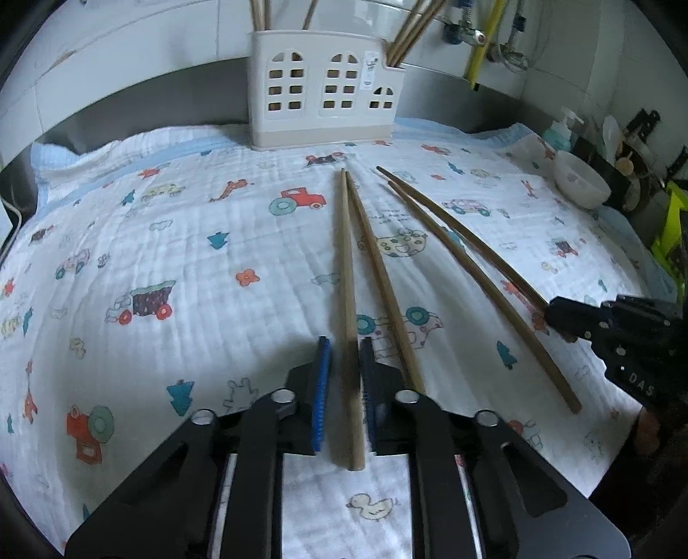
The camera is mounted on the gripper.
Q: What is the Euclidean distance between point (561,185) and point (292,296)? Use centimeters. Answer in a sentence.
A: The distance is about 46.8 cm.
Q: What is the Euclidean distance between point (532,142) and point (403,283)? Use centimeters. Answer in a sentence.
A: The distance is about 46.0 cm.
Q: What is the Euclidean distance between point (289,359) and point (350,98)? Use centimeters. Answer in a sentence.
A: The distance is about 28.2 cm.
Q: Please report the distance between the lens and point (311,425). Use centimeters. Tell me briefly.
A: Depth: 6.9 cm.
